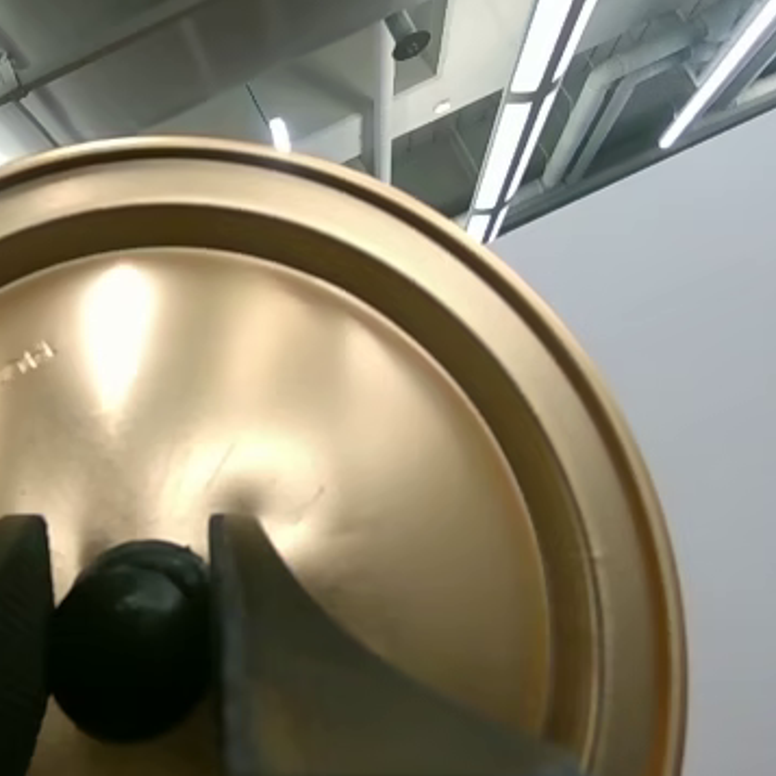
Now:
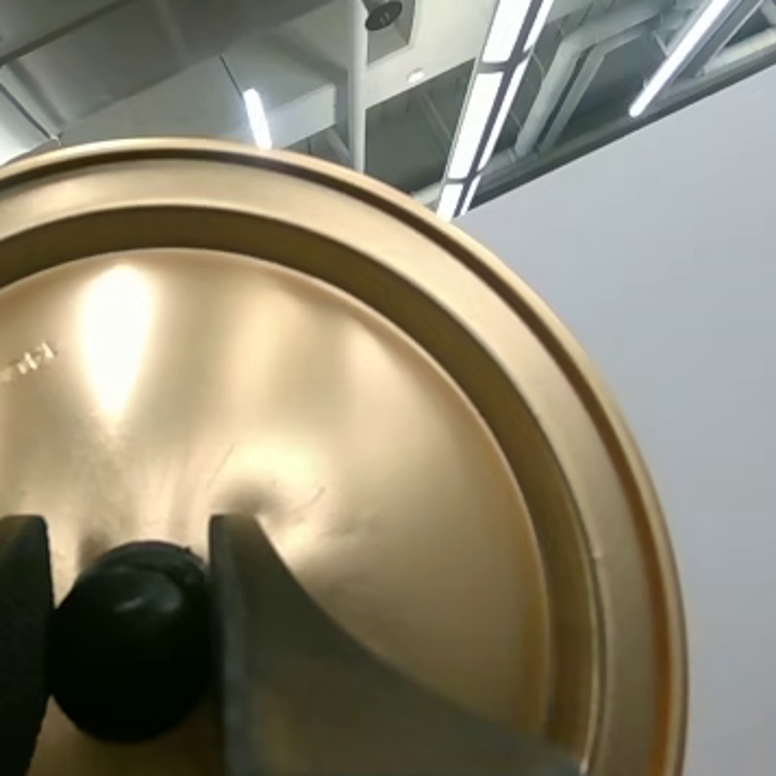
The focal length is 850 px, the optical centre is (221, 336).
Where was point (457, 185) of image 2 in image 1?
[484, 216]
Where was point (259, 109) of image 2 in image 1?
[285, 138]
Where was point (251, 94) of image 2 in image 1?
[276, 123]
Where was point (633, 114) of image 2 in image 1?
[663, 145]
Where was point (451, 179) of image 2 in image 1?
[477, 210]
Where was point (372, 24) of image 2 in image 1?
[399, 54]
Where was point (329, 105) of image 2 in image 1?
[355, 135]
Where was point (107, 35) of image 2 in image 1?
[134, 63]
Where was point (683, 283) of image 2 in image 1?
[746, 308]
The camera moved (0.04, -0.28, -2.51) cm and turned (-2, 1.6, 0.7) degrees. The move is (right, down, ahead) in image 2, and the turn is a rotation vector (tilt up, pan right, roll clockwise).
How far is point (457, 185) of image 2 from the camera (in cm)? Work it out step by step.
Same point in image 1: (484, 216)
Lens distortion: small
With the camera's turn undone = (484, 216) rotated by (2, -1.6, -0.7) degrees = (458, 184)
Disparity in x = 458 - 457 = 1 px, too small to triangulate
Estimated depth: about 379.5 cm
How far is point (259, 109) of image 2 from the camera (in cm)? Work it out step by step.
Same point in image 1: (285, 138)
Lens distortion: small
With the camera's turn undone = (285, 138) rotated by (2, -1.6, -0.7) degrees = (259, 106)
Disparity in y = 106 - 109 = -3 px, too small to triangulate
Estimated depth: about 313.8 cm
